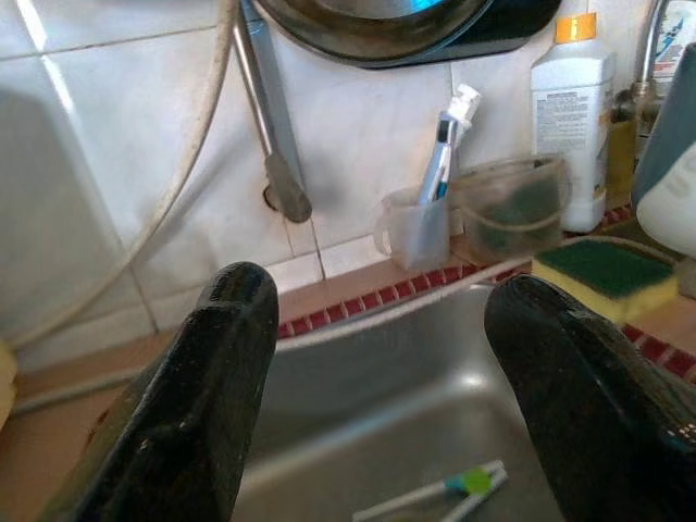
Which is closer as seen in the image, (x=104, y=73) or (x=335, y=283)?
(x=104, y=73)

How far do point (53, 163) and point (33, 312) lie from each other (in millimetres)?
145

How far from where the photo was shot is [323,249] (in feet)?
1.65

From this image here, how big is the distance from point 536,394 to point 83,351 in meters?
0.48

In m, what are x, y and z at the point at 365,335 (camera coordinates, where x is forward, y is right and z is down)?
(0.451, 0.015, 0.082)

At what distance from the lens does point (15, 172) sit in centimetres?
37.7

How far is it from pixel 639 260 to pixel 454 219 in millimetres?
174

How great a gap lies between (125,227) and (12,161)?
0.336 feet

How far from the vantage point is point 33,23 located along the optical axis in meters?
0.35

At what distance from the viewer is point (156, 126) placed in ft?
1.32

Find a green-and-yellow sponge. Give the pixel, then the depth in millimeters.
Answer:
[608, 271], 375 millimeters

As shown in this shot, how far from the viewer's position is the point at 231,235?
0.46 meters

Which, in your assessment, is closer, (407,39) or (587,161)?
(407,39)

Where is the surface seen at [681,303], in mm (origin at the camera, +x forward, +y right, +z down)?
(355, 271, 39)

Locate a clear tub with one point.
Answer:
[510,206]

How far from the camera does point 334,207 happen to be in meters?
0.49

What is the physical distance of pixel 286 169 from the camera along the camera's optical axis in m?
0.38

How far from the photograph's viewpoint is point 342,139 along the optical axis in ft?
1.54
